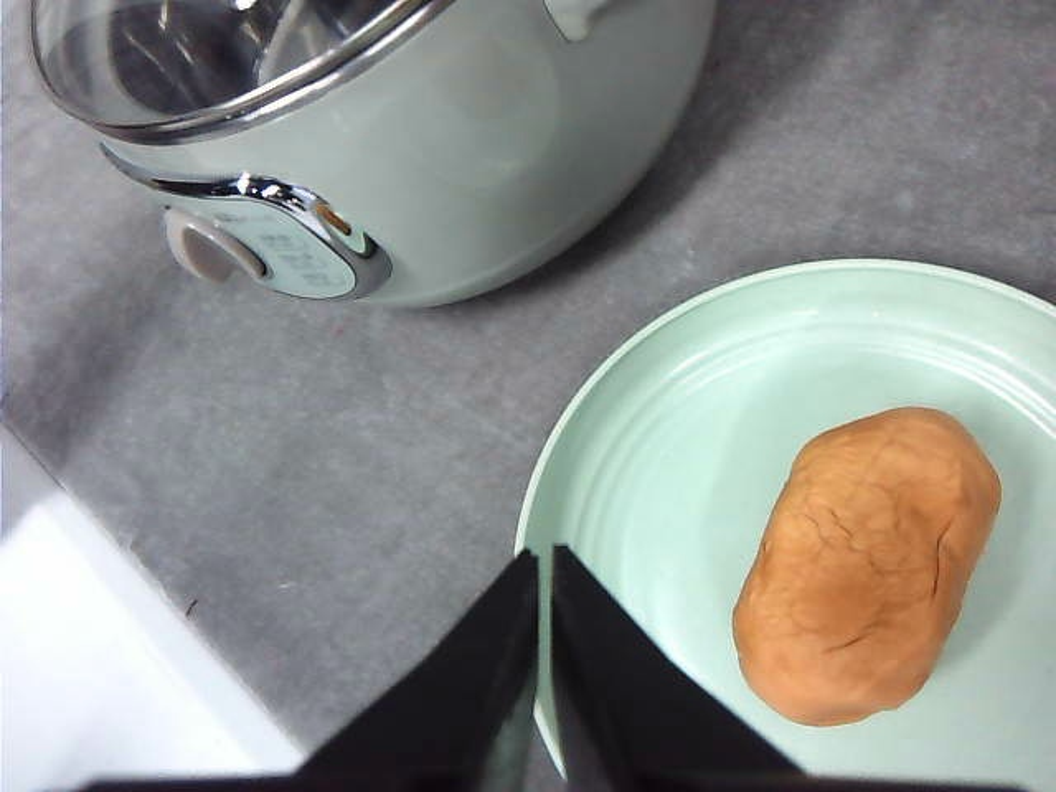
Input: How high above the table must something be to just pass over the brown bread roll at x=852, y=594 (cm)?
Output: 5.9
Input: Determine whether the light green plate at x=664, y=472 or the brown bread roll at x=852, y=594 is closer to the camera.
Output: brown bread roll
